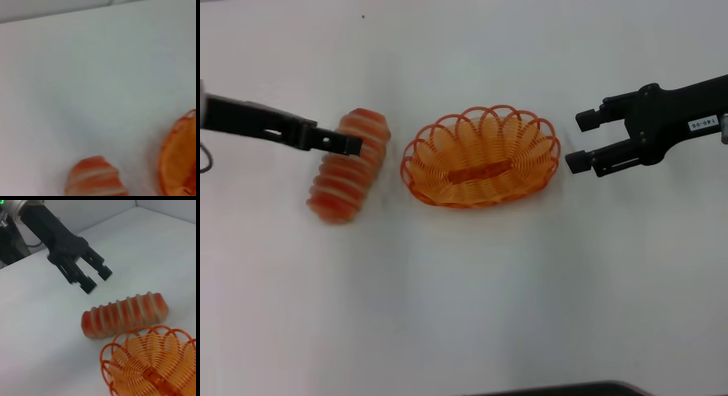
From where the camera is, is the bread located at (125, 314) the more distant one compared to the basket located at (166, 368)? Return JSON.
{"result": true}
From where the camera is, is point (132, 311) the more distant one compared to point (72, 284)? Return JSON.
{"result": false}
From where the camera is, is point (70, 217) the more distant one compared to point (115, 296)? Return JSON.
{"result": true}
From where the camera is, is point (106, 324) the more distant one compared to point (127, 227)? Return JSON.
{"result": false}
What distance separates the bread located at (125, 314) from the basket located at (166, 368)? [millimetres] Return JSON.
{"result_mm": 124}
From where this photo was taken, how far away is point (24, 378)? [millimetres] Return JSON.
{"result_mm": 494}
